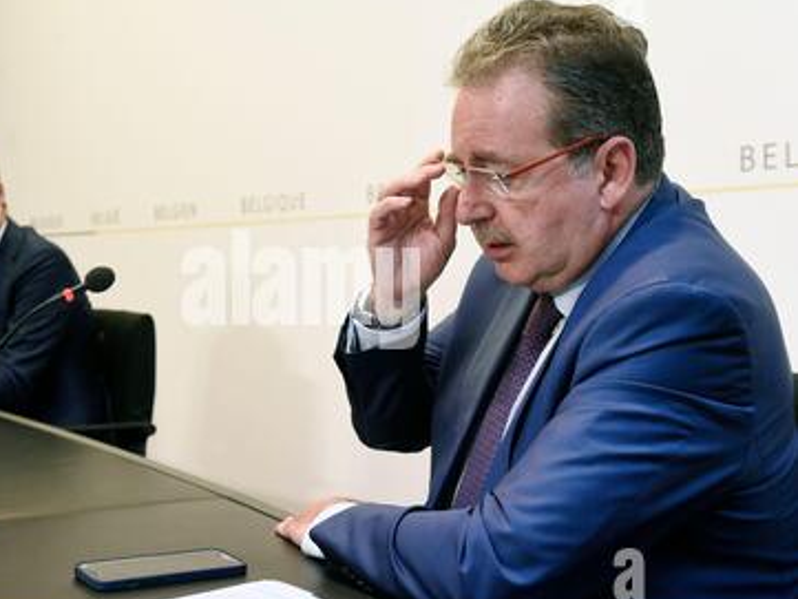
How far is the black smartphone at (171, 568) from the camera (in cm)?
109.0
